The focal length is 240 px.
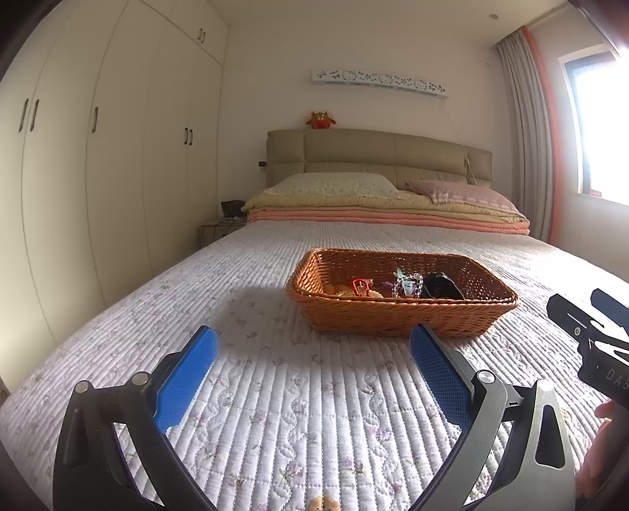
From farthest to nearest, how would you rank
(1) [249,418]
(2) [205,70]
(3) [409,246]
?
1. (2) [205,70]
2. (3) [409,246]
3. (1) [249,418]

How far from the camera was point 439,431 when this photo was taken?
0.138m

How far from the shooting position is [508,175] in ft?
5.487

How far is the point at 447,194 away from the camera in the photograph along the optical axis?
1159 millimetres

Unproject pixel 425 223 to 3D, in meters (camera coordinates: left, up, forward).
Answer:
(-0.574, 0.188, 1.154)

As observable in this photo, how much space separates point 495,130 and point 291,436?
8.607 ft

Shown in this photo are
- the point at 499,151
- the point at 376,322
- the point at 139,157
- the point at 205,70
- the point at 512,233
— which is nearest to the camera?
the point at 376,322

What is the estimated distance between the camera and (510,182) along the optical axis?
1691 millimetres

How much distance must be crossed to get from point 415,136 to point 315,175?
981mm

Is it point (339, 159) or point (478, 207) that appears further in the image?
point (339, 159)

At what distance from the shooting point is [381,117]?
65.96 inches

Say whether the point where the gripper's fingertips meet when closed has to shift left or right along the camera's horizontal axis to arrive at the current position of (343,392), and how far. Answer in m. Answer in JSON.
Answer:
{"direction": "right", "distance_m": 0.026}

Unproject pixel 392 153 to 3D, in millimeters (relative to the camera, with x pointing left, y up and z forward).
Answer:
(-585, 796, 1621)

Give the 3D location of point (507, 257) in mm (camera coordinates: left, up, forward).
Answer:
(-655, 8, 629)

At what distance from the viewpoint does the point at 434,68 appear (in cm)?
146.2

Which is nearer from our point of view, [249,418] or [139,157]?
[249,418]

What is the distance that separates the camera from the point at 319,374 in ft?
0.709

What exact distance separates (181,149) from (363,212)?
127.4cm

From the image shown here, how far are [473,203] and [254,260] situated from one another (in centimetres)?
124.8

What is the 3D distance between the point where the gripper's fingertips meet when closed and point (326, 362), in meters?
0.124

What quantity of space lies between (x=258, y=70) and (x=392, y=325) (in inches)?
89.54

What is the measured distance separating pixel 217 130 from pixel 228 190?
1.868 feet

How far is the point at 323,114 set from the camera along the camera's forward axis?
5.477 ft

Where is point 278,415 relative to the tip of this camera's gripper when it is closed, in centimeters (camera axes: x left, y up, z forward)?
(2.8, -9.2, 3.6)

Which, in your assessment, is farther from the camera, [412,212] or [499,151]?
[499,151]

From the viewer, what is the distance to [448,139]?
166.4 centimetres

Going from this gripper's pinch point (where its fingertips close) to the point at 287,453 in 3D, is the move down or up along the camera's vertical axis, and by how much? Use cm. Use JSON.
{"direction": "down", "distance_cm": 10.2}
